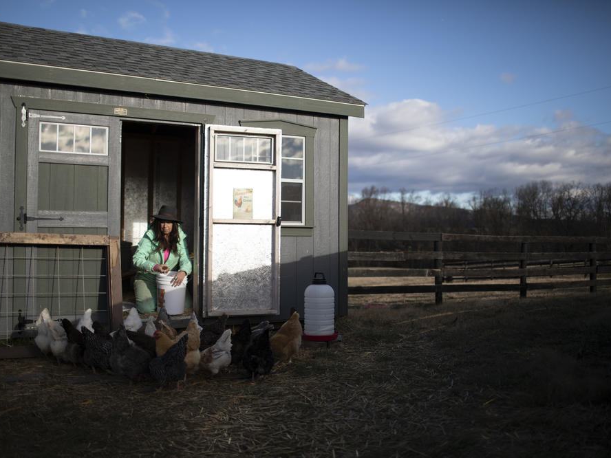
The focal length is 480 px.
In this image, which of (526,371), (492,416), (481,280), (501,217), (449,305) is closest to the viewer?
(492,416)

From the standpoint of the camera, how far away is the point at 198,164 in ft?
20.3

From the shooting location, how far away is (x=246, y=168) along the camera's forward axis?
20.2ft

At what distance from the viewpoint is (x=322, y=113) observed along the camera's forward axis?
6.84 metres

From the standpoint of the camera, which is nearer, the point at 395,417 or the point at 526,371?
the point at 395,417

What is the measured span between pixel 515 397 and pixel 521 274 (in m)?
6.82

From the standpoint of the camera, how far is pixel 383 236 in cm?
873

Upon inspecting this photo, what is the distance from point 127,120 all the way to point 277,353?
335cm

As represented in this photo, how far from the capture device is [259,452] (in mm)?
2906

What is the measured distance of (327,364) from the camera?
4.88m

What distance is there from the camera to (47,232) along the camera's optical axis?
5545mm

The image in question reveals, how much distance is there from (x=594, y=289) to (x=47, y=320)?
34.9 ft

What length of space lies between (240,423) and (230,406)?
0.36m

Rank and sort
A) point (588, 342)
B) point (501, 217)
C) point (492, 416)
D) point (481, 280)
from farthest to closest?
point (501, 217) → point (481, 280) → point (588, 342) → point (492, 416)

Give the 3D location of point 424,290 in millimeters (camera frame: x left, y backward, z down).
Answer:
(-2200, -8957, 1142)

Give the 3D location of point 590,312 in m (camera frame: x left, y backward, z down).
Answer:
(-4.00, -6.79, 1.17)

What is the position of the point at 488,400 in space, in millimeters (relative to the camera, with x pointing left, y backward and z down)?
(-1352, -3580, 1271)

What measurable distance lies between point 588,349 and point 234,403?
332 centimetres

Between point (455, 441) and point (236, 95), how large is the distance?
4867mm

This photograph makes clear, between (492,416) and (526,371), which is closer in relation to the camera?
(492,416)

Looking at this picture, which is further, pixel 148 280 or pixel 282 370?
pixel 148 280

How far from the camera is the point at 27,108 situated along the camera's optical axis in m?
5.44

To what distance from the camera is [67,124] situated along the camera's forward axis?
5589mm
